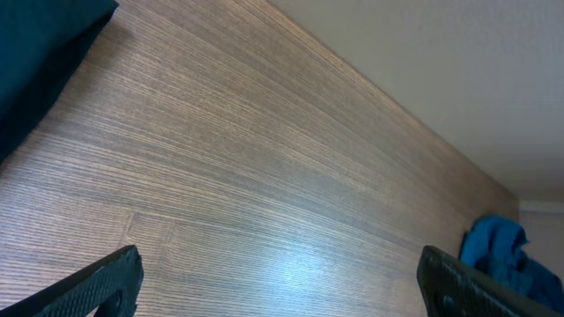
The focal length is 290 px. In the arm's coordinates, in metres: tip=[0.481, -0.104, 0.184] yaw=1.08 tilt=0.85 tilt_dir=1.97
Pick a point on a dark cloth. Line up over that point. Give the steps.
Dark cloth: at (49, 27)
Spot straight below the gripper: (153, 225)
Offset right in the picture ~ -0.083 m
Offset up in the picture ~ 0.128 m
Picture right, in the arm's axes = (cos(yaw), sin(yaw)) = (cos(1.08), sin(1.08)) = (0.471, 0.882)
Picture up, in the arm's axes = (-sin(yaw), cos(yaw)) = (-0.882, 0.471)
Move = offset right * picture right + offset up * picture up = -0.083 * (0.471, 0.882) + 0.128 * (-0.882, 0.471) = (-0.152, -0.013) m
Target = tip + move = (0.481, -0.104) + (-0.152, -0.013) = (0.329, -0.117) m
Distance to move = sqrt((-0.152)**2 + (-0.013)**2) = 0.153 m
Lined up already (within 0.02 m)? 0.153 >= 0.02, so no
